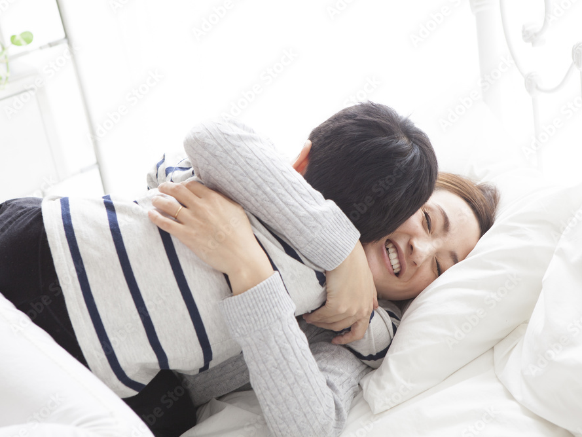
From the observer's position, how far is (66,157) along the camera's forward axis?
2.42m

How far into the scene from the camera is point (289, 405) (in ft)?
3.00

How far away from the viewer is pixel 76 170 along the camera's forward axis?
2.48 m

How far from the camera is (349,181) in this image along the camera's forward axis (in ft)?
3.32

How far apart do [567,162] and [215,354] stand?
116 centimetres

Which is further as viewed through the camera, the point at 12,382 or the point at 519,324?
the point at 519,324

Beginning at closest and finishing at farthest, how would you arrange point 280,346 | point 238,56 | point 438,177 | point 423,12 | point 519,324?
point 280,346 → point 519,324 → point 438,177 → point 423,12 → point 238,56

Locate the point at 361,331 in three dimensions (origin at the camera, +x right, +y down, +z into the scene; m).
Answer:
(0.13, 0.22, 1.07)

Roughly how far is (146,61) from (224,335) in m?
1.78

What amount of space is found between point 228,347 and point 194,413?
0.26 m

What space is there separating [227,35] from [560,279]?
68.8 inches

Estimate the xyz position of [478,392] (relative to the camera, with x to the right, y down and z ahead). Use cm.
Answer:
(32, 30, 96)

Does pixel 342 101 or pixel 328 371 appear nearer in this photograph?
pixel 328 371

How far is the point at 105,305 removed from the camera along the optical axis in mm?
888

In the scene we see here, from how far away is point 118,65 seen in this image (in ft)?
8.02

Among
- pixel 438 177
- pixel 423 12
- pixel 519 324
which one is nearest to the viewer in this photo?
pixel 519 324

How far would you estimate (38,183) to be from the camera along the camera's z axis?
91.7 inches

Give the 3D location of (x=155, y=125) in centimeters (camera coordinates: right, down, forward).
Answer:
(-60, -41, 251)

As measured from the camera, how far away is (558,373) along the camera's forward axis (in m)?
0.86

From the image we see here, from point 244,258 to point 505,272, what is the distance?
52 cm

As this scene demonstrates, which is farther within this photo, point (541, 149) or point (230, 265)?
point (541, 149)

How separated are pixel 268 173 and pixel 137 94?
5.47ft

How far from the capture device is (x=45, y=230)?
91 centimetres
